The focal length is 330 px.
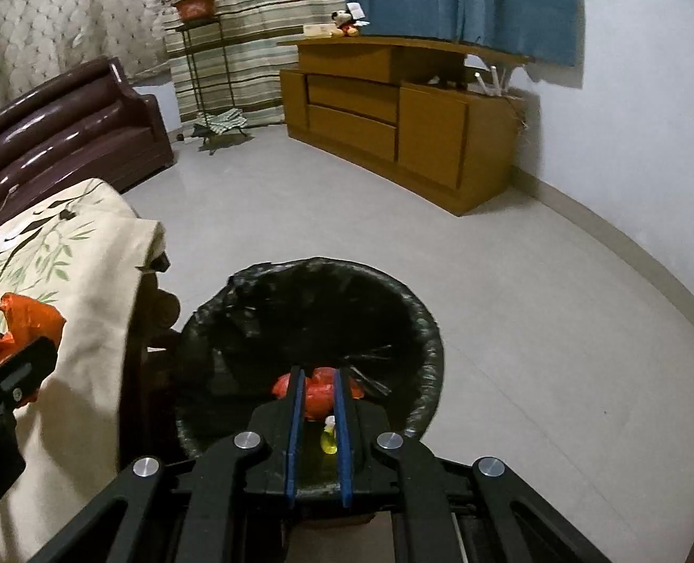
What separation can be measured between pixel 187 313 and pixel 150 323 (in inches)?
14.36

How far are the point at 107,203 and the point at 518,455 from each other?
93.0 centimetres

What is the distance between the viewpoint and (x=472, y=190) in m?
1.252

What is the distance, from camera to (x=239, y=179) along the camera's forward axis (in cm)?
160.9

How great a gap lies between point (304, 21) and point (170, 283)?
76.49 inches

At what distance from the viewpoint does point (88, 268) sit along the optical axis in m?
0.196

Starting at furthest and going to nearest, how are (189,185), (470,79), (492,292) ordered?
(189,185) → (470,79) → (492,292)

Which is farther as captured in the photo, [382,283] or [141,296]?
[141,296]

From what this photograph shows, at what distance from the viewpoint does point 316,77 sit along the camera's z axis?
1.484 m

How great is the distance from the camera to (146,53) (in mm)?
1695

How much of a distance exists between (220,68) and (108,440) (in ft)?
7.883

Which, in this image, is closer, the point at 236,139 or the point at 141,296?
the point at 141,296

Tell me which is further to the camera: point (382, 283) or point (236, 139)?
point (236, 139)

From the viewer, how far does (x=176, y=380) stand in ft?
0.875

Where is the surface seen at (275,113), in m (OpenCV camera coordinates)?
(-0.506, -1.269, 2.179)

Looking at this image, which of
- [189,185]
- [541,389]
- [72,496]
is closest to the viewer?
[72,496]

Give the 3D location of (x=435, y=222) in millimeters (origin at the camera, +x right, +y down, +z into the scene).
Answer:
(352, -234, 1253)

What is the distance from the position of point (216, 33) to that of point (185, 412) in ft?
7.746

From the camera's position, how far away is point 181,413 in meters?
0.240

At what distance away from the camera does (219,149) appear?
1999mm

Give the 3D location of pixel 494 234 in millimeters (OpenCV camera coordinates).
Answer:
(585, -187, 1192)

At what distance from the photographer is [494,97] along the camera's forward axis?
3.283 ft

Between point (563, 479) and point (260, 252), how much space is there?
46.08 inches
